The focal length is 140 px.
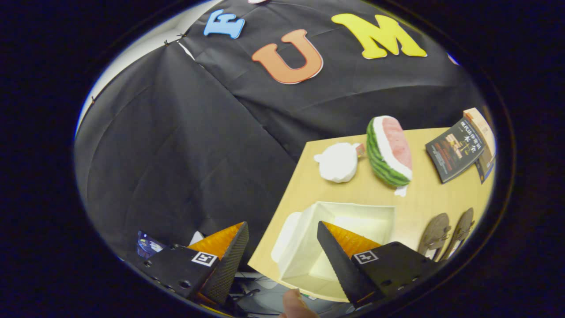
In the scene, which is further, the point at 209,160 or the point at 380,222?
the point at 209,160

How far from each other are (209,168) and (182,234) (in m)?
0.579

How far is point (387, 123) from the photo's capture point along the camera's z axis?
383 millimetres

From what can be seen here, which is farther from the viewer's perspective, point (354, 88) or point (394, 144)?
point (354, 88)

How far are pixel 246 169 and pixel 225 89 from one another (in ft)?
2.017

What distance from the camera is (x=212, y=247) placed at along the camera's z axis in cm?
7.8

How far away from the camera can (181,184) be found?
2.100 feet

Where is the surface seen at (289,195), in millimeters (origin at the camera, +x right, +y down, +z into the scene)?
(12, 168, 604)

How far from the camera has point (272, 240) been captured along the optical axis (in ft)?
1.501

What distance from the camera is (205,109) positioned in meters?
0.676

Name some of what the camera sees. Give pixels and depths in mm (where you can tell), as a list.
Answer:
- pale cream plastic storage box (353, 216): 356 mm
- light tan wooden table (423, 198)

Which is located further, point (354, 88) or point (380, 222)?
point (354, 88)

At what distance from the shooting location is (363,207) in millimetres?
258

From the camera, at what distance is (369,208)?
0.254 m

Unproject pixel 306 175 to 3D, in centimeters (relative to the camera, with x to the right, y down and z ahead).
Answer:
(9.2, 7.2, 63.7)

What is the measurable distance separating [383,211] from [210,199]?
864 mm

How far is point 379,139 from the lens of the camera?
35.8 centimetres

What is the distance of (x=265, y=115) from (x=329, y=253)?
0.877 m
